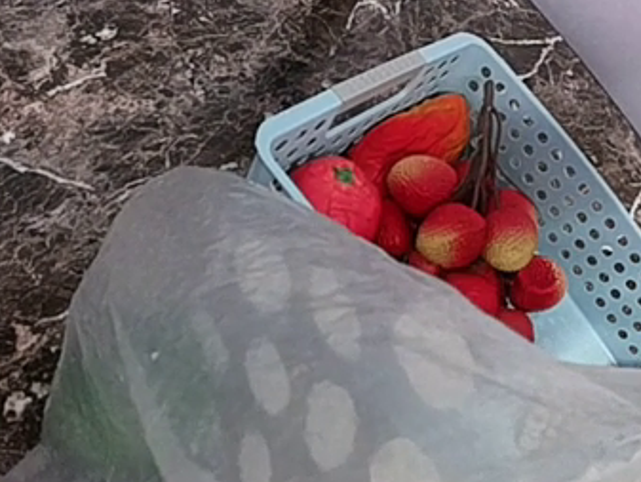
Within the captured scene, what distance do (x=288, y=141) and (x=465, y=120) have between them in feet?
0.512

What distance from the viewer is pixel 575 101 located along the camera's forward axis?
23.46 inches

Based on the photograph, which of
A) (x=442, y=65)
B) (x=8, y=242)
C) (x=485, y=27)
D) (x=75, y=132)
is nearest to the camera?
(x=8, y=242)

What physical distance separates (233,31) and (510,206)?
236mm

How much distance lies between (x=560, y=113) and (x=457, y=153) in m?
0.209

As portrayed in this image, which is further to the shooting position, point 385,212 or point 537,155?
point 537,155

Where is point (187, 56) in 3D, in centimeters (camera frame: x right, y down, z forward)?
(-9.1, -12.8, 43.4)

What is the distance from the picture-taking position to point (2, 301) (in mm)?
313

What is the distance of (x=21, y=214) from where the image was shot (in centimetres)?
33.8

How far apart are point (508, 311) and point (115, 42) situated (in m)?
0.310

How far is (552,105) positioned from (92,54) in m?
0.405

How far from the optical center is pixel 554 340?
444mm

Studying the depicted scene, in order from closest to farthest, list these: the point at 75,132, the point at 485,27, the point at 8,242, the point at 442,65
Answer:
the point at 8,242 → the point at 75,132 → the point at 442,65 → the point at 485,27

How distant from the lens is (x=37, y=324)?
0.316 meters

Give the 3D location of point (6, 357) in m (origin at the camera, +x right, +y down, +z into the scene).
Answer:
(-0.159, 0.058, 0.302)

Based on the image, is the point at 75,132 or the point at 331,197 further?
the point at 75,132

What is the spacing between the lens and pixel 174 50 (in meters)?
0.432

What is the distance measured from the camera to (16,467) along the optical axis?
27.5 centimetres

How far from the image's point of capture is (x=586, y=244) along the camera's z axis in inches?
17.23

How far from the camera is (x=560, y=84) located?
1.963 ft

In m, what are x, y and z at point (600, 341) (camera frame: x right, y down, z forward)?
(0.212, 0.074, 0.459)

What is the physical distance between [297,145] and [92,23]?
18.5 centimetres

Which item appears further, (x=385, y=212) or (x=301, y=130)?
(x=385, y=212)
